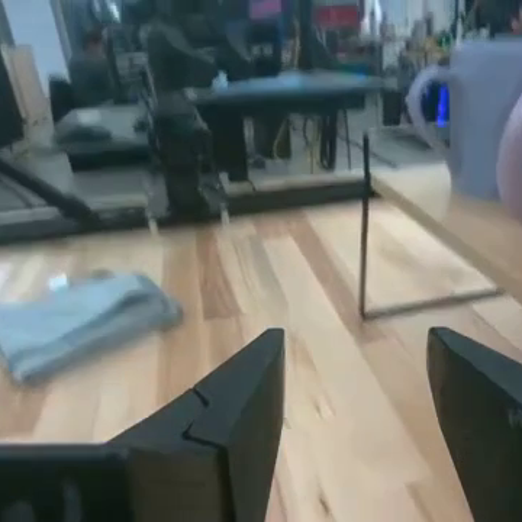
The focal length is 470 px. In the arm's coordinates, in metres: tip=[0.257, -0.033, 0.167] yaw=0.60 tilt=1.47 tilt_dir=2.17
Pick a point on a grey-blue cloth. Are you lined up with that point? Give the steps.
Grey-blue cloth: at (41, 334)
Where the gripper would land if lowered vertically: below the picture
Gap right in the picture: about -0.258 m
Gap up in the picture: about 0.271 m
Picture right, in the arm's axes = (cos(yaw), sin(yaw)) = (cos(0.60), sin(0.60)) = (0.825, 0.565)
Picture up, in the arm's axes = (-sin(yaw), cos(yaw)) = (-0.565, 0.825)
Move = gap right * picture right + gap up * picture up = -0.258 * (0.825, 0.565) + 0.271 * (-0.565, 0.825) = (-0.366, 0.078) m
New position = tip + move = (0.257, -0.033) + (-0.366, 0.078) = (-0.109, 0.045) m
Length of the move = sqrt((-0.366)^2 + 0.078^2) = 0.374 m
Lined up (within 0.02 m)? 0.374 >= 0.02, so no
